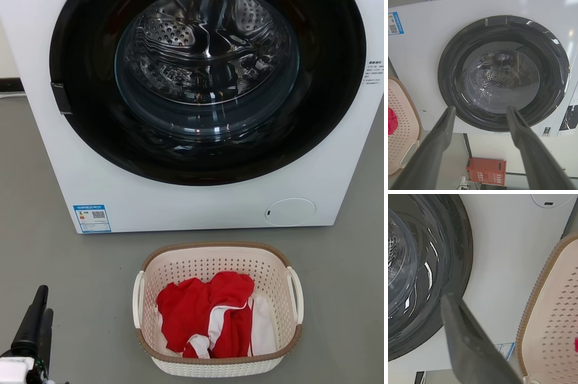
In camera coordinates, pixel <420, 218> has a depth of 50cm.
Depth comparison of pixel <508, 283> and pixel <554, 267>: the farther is pixel <508, 283>.
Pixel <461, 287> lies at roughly 60cm from the camera.
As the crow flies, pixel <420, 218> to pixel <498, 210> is 16cm.
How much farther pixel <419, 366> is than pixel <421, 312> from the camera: 13cm.
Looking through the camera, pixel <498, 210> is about 58cm away.
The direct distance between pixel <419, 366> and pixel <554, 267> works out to 42cm.
